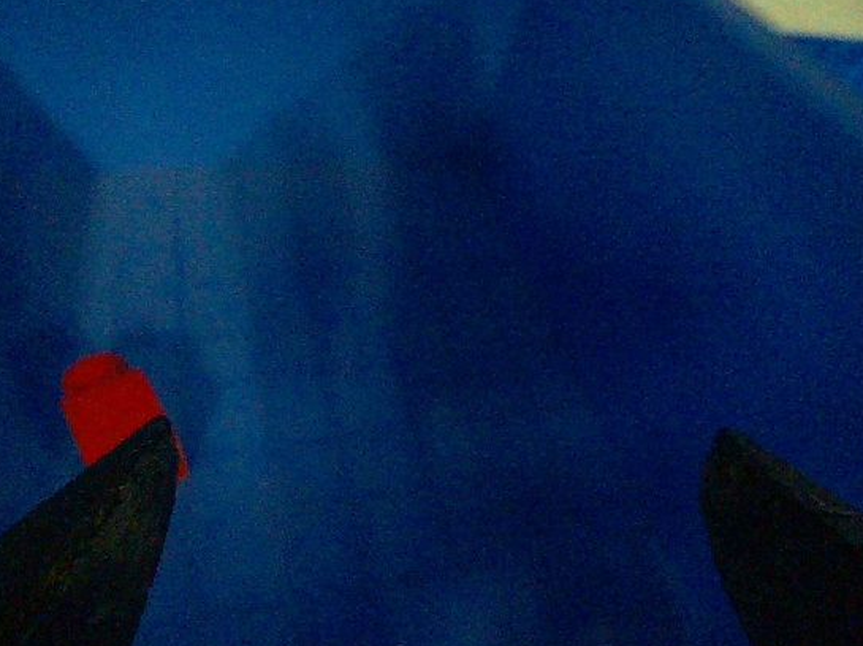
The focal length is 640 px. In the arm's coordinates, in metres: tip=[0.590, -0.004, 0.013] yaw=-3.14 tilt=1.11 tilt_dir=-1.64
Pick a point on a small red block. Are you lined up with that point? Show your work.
Small red block: pixel (105, 401)
Where the gripper would land if lowered straight down: (341, 598)
Gap right in the image ≈ -0.094 m
Gap up in the image ≈ 0.058 m
Image right, in the arm's axes = (cos(yaw), sin(yaw)) = (cos(-3.14), sin(-3.14)) = (-1.000, -0.002)
Image up, in the arm's axes = (-sin(yaw), cos(yaw)) = (0.002, -1.000)
Move = gap right × image right + gap up × image up = -0.094 × (-1.000, -0.002) + 0.058 × (0.002, -1.000) = (0.094, -0.058) m
New position = tip + move = (0.590, -0.004) + (0.094, -0.058) = (0.684, -0.062) m
Distance to move = √(0.094² + (-0.058)²) = 0.110 m
Lined up (within 0.02 m)? 0.110 ≥ 0.02, so no
